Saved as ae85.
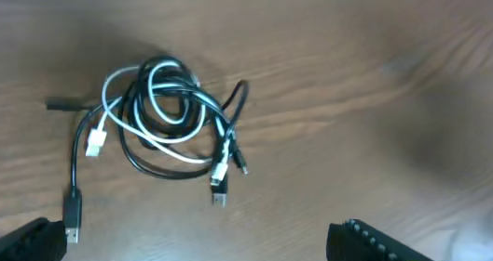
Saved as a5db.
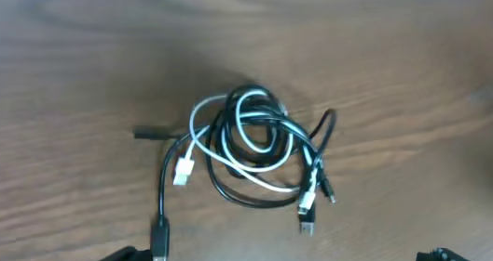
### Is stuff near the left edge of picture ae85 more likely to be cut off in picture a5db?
no

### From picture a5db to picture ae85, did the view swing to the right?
yes

